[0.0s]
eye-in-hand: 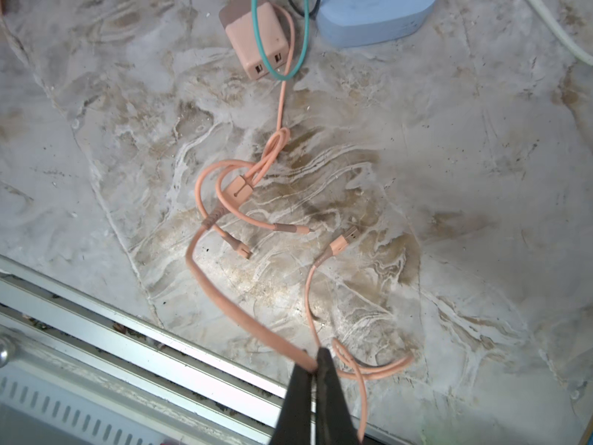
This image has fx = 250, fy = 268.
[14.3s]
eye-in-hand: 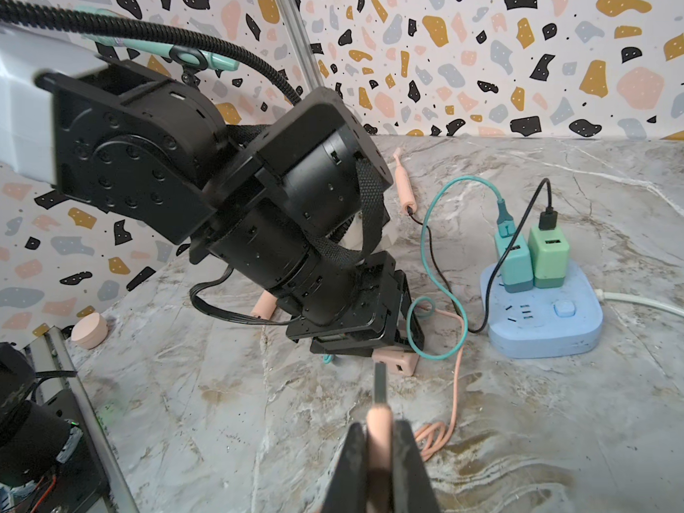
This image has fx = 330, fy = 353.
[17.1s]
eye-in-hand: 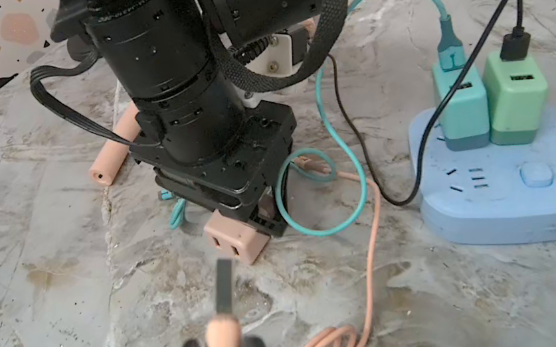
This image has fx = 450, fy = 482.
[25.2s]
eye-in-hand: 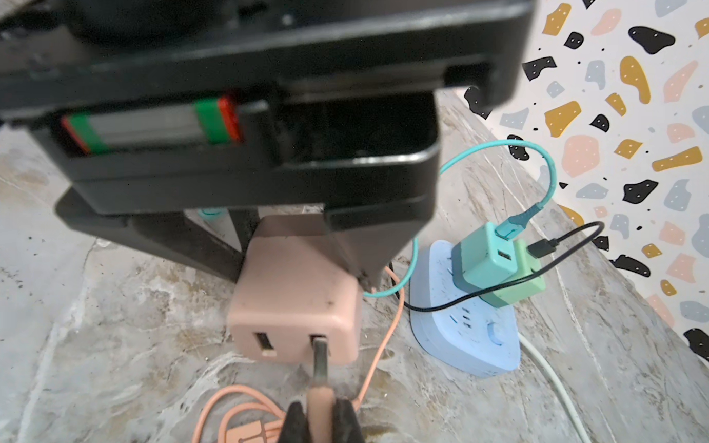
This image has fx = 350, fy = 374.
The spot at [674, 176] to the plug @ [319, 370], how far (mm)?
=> 645 millimetres.
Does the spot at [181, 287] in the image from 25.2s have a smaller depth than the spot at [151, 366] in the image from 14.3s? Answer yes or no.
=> Yes.
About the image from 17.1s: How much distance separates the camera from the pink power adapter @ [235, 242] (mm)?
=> 329 millimetres.
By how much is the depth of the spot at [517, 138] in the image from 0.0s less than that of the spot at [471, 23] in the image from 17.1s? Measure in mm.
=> 247 millimetres.
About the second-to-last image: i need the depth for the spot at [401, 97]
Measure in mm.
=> 410 millimetres.
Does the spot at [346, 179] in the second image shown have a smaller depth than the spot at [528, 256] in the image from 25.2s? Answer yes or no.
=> Yes.
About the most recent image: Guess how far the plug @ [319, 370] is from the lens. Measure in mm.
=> 100 millimetres.
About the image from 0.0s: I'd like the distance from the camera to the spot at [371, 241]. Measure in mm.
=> 222 millimetres.
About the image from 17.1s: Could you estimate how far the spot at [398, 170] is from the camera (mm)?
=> 362 millimetres.
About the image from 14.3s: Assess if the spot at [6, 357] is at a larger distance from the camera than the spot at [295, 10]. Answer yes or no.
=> No.
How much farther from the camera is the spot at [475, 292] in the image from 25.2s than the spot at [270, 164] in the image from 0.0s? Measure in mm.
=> 78 millimetres.
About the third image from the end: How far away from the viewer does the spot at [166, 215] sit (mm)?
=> 187 millimetres.
